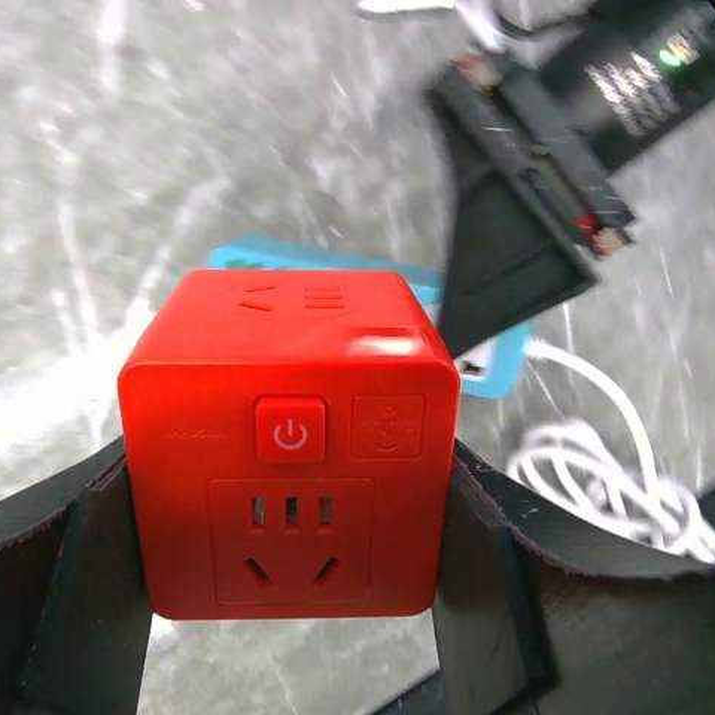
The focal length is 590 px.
**Question:** If the camera faces along -z, as in OpenGL, which would have the larger z coordinate, the teal power strip at (x=496, y=361) or the red cube socket at (x=291, y=395)?
**Answer:** the red cube socket

**Question:** Suppose a depth sensor read the red cube socket at (x=291, y=395) as exactly as far away as the teal power strip at (x=496, y=361), and the reading for the teal power strip at (x=496, y=361) was accurate. Was the reading for the red cube socket at (x=291, y=395) too low or too high?
**Answer:** too high

**Question:** Which side of the teal power strip at (x=496, y=361), right or left in the camera view, faces away from the red cube socket at (x=291, y=395)?
**Answer:** right

